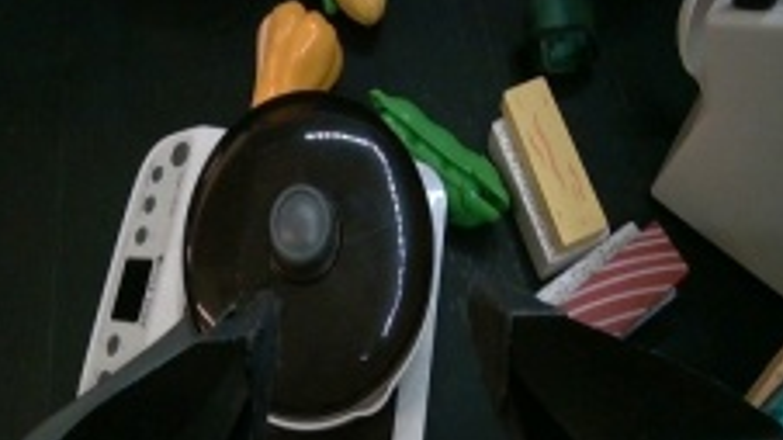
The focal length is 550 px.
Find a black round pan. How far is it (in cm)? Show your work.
Location: (317, 230)
Edge pixels: (185, 261), (431, 261)
Apparent size = 431 - 185 = 246 px
Actual size ~ 10.6 cm
Distance from the camera = focal length * actual size / apparent size = 550 * 10.6 / 246 = 23.7 cm
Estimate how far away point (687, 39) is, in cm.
23.1
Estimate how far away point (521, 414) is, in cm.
12.0
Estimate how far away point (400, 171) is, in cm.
23.5
